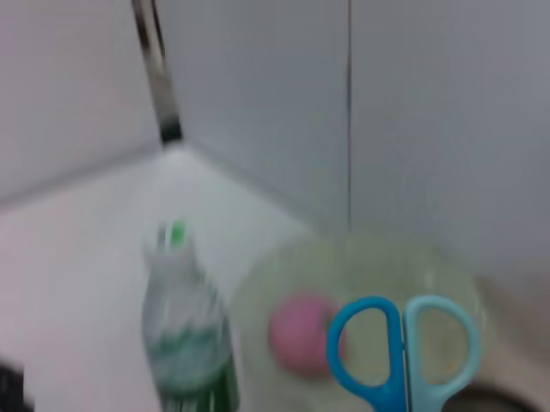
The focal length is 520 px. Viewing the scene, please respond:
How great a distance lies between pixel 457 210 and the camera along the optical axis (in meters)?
0.463

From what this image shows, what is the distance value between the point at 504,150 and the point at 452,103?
0.185 ft

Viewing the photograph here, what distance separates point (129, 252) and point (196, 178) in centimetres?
18.4

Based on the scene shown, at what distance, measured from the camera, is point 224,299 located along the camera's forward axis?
0.548 metres

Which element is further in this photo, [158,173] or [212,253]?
[158,173]

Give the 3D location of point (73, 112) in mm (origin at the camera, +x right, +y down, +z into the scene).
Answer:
(-307, -142, 778)

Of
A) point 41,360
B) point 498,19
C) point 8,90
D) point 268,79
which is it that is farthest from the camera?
point 8,90

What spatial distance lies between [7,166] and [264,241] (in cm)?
40.0

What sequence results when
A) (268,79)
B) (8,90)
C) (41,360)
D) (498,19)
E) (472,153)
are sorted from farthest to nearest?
(8,90) > (268,79) > (41,360) > (472,153) > (498,19)

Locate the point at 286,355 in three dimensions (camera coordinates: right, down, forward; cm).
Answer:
(0.5, 12.3, 43.2)

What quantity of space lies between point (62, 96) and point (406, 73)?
0.526 metres

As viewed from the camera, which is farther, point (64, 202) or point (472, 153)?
point (64, 202)

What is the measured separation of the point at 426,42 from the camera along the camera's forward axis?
1.378 ft

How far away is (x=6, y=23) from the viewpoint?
2.216ft

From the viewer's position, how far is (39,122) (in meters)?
0.753

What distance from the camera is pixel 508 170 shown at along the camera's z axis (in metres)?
0.407

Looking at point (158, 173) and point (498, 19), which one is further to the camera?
point (158, 173)

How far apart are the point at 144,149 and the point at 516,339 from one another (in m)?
0.636

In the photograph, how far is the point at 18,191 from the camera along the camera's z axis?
77.1 centimetres

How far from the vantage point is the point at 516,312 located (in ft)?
1.495

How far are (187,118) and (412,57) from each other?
490 millimetres

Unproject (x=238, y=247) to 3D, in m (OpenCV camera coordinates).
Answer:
(-0.051, 0.049, 0.625)

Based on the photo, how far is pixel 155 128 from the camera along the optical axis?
876 mm
